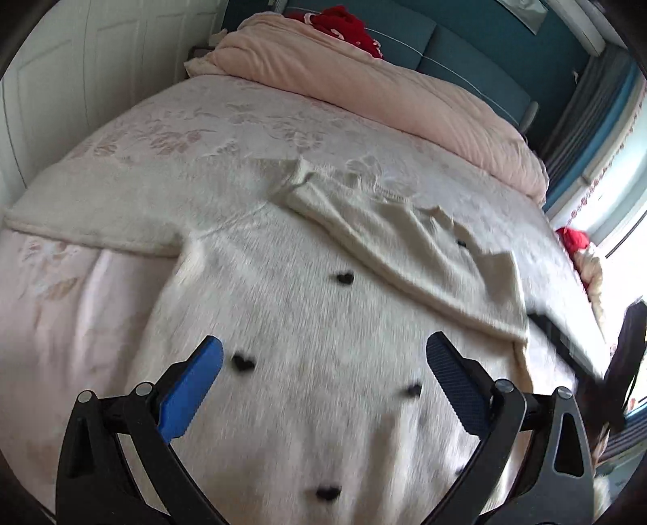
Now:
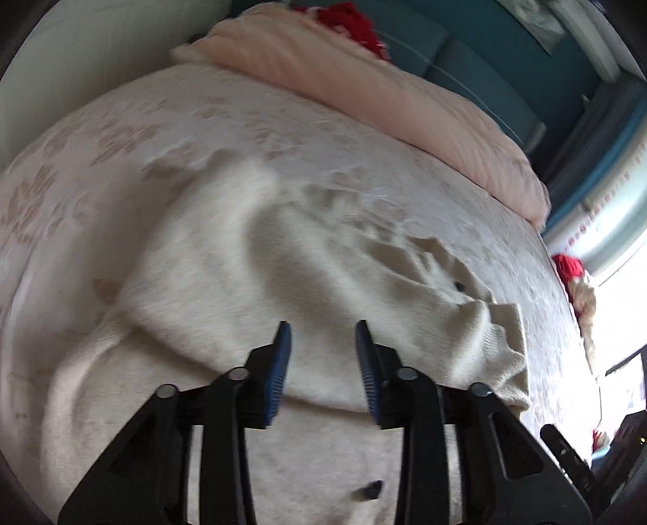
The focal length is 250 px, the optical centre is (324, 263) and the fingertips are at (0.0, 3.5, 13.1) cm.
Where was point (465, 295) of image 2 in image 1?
[465, 250]
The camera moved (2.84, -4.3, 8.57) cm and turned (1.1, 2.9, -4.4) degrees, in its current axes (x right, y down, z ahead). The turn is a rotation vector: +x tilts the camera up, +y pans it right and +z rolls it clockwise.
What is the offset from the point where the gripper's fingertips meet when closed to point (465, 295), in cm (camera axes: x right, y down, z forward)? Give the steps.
Same point in image 1: (465, 250)
Lens distortion: too large to triangulate
Depth ≈ 30.0 cm
Right of the camera ≈ 19.3 cm
Down from the camera ≈ 4.4 cm
From the fingertips = (right, down, depth) − fingertips = (19.3, 4.4, 30.0) − (0.0, 3.5, 13.1) = (19.3, 0.9, 16.9) cm
Would closing now pinch that exact spot? no
